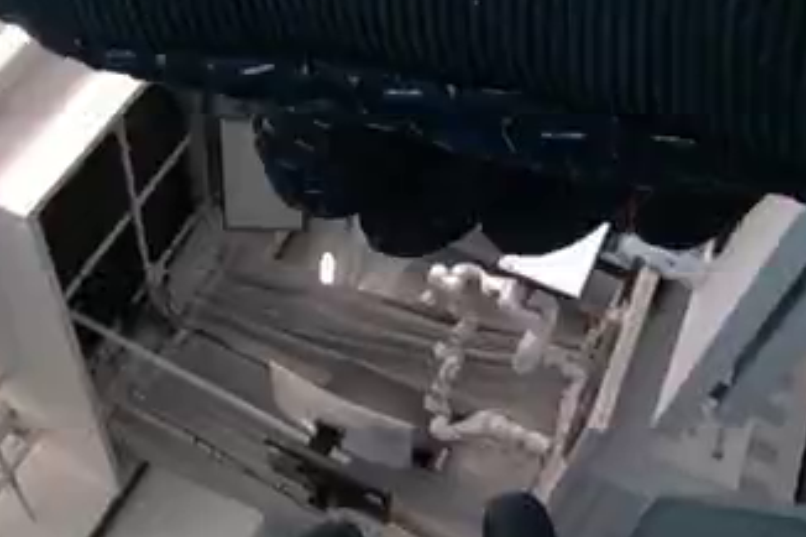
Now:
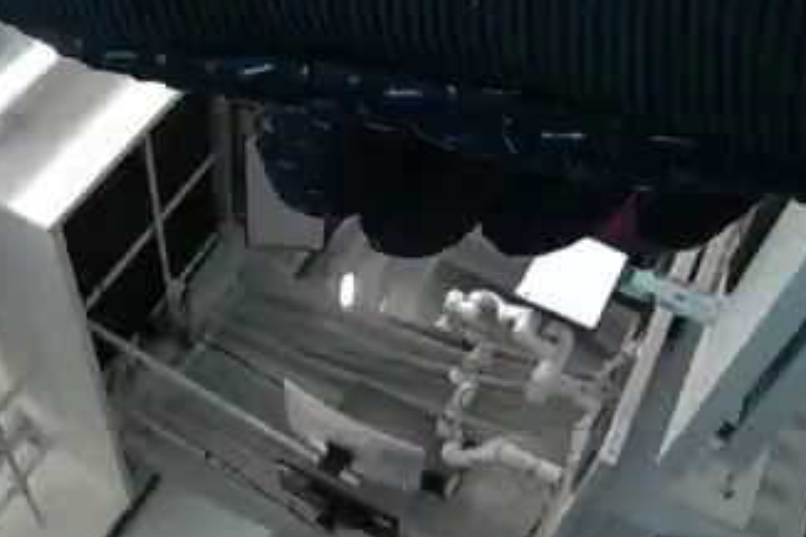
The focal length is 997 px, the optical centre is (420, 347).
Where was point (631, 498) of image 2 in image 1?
[622, 464]
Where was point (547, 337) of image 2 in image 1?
[532, 308]
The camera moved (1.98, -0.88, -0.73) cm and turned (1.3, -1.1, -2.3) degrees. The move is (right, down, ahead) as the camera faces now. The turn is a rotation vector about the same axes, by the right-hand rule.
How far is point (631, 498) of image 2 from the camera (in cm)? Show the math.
Match in image 1: (622, 464)
Lens distortion: small
Without the rotation = (622, 464) rotated by (-1.3, 1.1, 2.3) degrees = (637, 496)
Disparity in x = 637 - 631 = 6 px, too small to triangulate
Depth by eye ≈ 287.8 cm
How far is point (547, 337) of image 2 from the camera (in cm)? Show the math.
Match in image 1: (532, 308)
Lens distortion: small
Without the rotation = (532, 308) rotated by (-1.3, 1.1, 2.3) degrees = (552, 335)
Disparity in x = 552 - 547 = 5 px, too small to triangulate
Depth by eye ≈ 340.2 cm
